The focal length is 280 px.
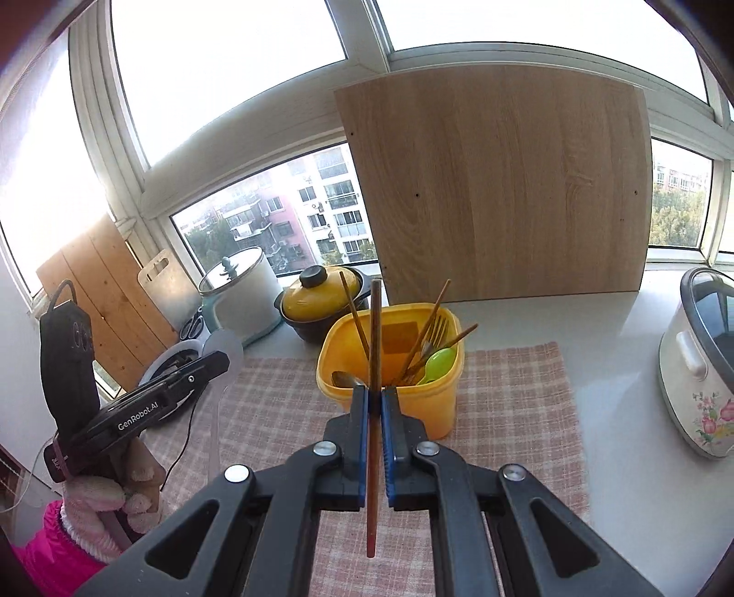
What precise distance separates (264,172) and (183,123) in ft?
0.85

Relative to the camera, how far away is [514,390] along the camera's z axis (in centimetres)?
34.6

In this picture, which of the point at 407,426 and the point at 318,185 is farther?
the point at 318,185

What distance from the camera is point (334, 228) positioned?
62.1cm

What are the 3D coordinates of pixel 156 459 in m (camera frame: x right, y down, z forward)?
(-0.425, 0.281, 0.391)

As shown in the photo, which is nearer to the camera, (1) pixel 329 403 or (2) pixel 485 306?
(1) pixel 329 403

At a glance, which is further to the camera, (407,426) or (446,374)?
(446,374)

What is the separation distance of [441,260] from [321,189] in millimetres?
302

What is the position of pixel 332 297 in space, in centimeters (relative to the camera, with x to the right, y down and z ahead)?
(-6.1, -3.6, 47.0)

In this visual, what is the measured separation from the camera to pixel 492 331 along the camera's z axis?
0.44m

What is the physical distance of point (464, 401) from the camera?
0.36m

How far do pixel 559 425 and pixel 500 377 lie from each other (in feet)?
0.38

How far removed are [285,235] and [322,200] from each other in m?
0.14

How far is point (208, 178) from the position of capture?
0.49 meters

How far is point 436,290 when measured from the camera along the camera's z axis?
51.3 centimetres

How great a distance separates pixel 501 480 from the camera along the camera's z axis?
63 millimetres

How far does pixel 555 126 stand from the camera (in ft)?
0.94

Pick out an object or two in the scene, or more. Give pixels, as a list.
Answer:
- single brown chopstick (375, 331)
